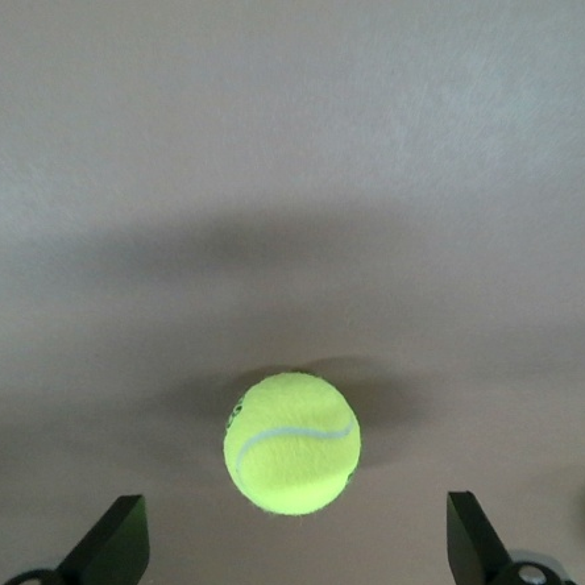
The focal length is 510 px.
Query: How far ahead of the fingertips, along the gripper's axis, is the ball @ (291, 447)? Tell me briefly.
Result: It's 6.5 centimetres.
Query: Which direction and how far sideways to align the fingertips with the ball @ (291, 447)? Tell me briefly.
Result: Maybe 0.6 centimetres left.
